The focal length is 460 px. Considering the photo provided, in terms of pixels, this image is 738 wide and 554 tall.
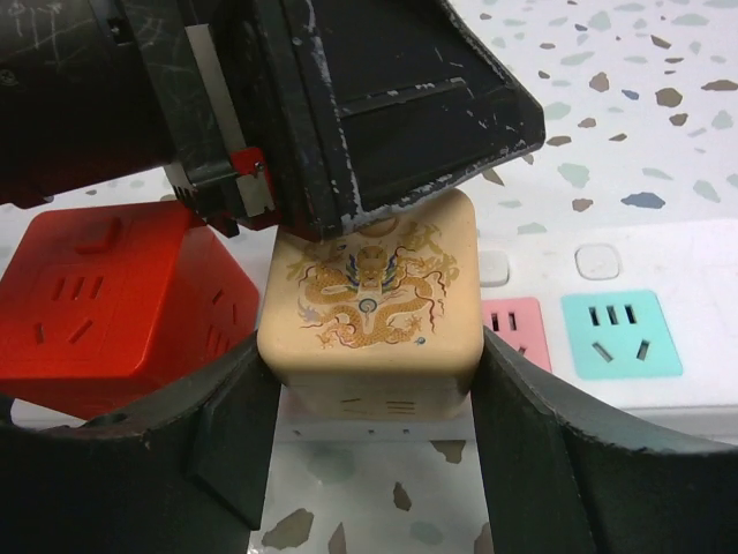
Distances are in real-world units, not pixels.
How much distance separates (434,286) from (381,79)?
54mm

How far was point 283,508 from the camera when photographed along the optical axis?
0.543 ft

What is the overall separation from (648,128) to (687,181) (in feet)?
0.13

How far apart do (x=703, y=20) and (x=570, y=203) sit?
179 mm

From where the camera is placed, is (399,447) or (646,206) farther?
(646,206)

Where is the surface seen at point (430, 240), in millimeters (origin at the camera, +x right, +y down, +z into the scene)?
(15, -12, 130)

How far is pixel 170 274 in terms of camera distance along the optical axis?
0.408 ft

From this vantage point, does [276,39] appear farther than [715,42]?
No

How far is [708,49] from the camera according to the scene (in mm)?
267

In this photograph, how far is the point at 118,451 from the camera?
2.21 inches

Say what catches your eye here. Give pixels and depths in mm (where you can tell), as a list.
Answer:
- red cube socket (115,300): 123 mm
- white power strip (600,277)
- beige cube (369,300): 122 mm

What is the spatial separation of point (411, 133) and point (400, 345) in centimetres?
5.1

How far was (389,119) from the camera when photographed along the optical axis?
98mm

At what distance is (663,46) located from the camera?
0.28 meters

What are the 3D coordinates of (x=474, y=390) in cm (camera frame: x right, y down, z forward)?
(2.8, 3.1, 13.3)

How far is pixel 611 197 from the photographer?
8.63 inches

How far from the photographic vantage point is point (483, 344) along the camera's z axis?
12.3cm

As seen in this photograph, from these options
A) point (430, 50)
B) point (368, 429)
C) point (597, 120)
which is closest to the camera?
point (430, 50)
